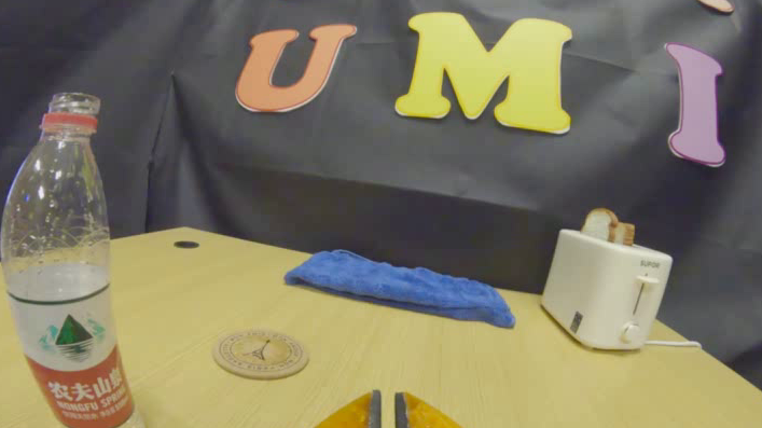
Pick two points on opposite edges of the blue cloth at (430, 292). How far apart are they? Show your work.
Actual size ~ 35.3 cm
Opposite edges: (302, 263), (510, 310)
Apparent size = sqrt((510 - 302)**2 + (310 - 263)**2) = 213 px
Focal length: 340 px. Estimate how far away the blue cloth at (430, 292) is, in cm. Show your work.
Distance = focal length * actual size / apparent size = 340 * 35.3 / 213 = 56.3 cm
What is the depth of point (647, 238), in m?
0.548
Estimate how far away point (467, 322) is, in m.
0.485
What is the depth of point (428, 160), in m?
0.659
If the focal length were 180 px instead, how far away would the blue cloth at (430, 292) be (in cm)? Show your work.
Distance = focal length * actual size / apparent size = 180 * 35.3 / 213 = 29.8 cm
